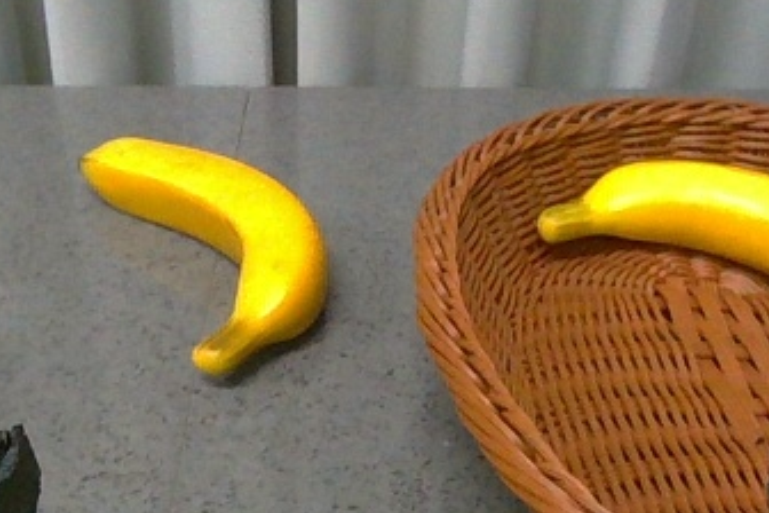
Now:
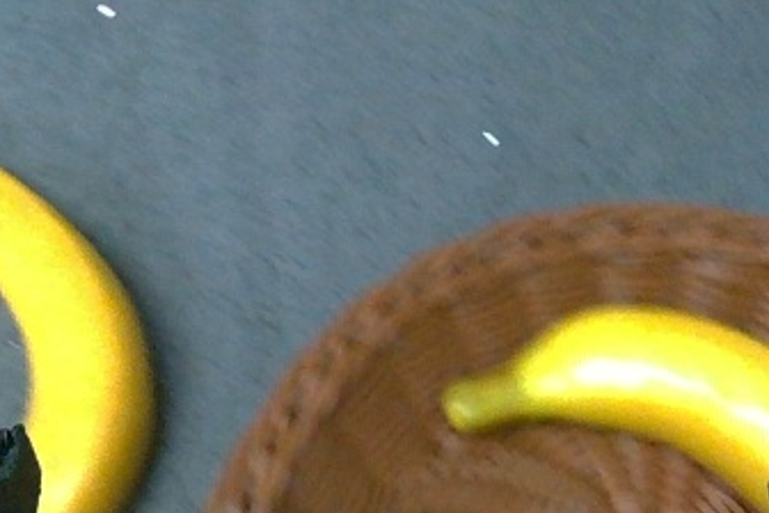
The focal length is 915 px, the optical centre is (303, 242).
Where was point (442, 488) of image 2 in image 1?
[547, 284]
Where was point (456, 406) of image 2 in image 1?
[547, 221]
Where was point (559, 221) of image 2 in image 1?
[590, 107]
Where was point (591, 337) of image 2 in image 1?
[630, 175]
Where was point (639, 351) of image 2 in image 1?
[660, 175]
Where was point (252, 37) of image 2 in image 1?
[320, 118]
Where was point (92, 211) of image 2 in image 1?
hidden
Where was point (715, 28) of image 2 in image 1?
hidden
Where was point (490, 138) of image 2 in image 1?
hidden
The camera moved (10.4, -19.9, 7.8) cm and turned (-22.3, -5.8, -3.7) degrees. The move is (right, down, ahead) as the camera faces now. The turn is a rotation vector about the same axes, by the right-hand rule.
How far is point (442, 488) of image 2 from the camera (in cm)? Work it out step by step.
Match in image 1: (547, 284)
Lens distortion: small
With the camera's turn undone = (547, 284) rotated by (22.3, 5.8, 3.7) degrees = (677, -69)
Disparity in y = -69 - 488 = -557 px
Pixels from centre = -69 - 242 = -311 px
Depth = (focal length * move down - pixels from centre * move ahead) / disparity = (915 * (-19.9) - (-311) * 7.8) / (-557) = (-18208.5 - (-2425.8)) / (-557) = -15782.7 / (-557) = 28.3 cm
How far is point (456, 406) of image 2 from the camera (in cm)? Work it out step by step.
Match in image 1: (547, 221)
Lens distortion: small
With the camera's turn undone = (547, 221) rotated by (22.3, 5.8, 3.7) degrees = (691, -144)
Disparity in y = -144 - 406 = -550 px
Pixels from centre = -144 - 242 = -386 px
Depth = (focal length * move down - pixels from centre * move ahead) / disparity = (915 * (-19.9) - (-386) * 7.8) / (-550) = (-18208.5 - (-3010.8)) / (-550) = -15197.7 / (-550) = 27.6 cm
